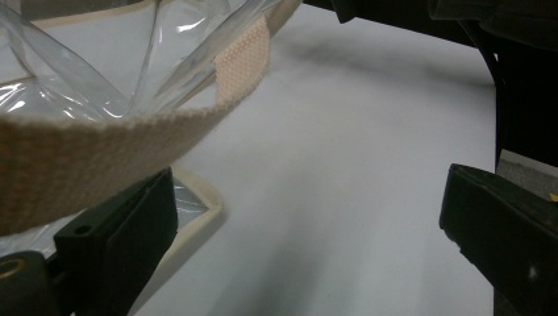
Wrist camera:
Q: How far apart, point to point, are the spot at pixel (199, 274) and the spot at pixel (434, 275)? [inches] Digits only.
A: 5.1
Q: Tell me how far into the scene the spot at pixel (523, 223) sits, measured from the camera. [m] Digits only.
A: 0.064
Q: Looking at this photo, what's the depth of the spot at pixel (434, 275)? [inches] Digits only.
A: 6.3
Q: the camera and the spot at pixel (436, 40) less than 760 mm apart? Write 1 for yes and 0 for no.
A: 1
